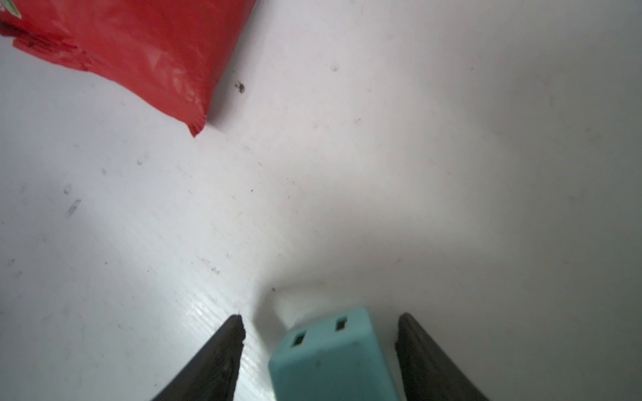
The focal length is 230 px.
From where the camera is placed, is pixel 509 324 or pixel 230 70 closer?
pixel 509 324

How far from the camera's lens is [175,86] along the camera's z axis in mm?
99

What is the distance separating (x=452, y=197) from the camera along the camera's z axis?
0.099 metres

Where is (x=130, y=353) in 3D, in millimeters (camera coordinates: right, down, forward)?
(-90, 70, 107)

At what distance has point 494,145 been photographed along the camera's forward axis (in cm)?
9.9

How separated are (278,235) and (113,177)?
3.61 inches

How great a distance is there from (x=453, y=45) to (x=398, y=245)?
0.299 ft

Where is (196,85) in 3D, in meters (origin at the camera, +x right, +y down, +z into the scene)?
(-0.053, -0.045, 0.097)

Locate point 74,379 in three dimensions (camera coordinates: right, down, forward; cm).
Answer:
(-11.8, 8.3, 10.8)

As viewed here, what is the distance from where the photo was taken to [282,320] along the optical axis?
0.102 meters

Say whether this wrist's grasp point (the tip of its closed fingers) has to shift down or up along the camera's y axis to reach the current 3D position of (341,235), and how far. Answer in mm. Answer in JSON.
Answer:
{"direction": "up", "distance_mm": 34}

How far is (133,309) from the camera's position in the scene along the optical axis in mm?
108

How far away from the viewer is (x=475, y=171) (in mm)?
99

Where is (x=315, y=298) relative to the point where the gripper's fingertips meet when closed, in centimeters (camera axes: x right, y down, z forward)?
(-0.1, -0.8, 0.7)

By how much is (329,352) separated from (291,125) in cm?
8.9

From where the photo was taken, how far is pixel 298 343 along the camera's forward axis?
0.091 m

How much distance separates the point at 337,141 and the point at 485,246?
3.03 inches

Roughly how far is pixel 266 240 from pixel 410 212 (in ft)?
0.218

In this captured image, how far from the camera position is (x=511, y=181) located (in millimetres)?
97

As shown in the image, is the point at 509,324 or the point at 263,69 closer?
the point at 509,324

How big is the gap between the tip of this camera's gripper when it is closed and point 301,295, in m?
0.014

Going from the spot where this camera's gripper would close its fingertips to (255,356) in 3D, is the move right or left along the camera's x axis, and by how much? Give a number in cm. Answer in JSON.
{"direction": "left", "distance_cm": 2.8}

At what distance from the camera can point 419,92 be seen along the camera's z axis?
0.343 ft

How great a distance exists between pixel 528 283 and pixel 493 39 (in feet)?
0.335
